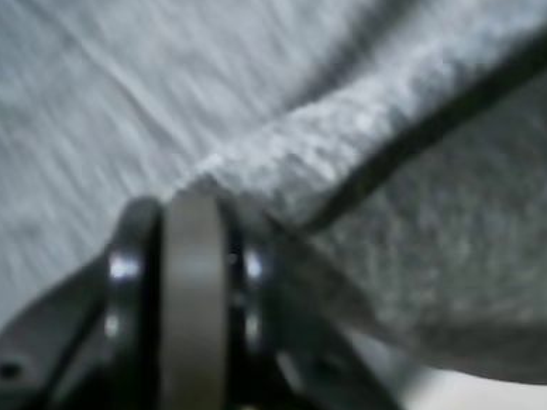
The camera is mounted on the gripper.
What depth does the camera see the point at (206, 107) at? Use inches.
approximately 11.8 in

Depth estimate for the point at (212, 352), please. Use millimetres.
approximately 90 mm

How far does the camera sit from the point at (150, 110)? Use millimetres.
approximately 316 mm

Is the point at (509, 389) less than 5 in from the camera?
no

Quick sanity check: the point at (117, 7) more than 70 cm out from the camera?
no

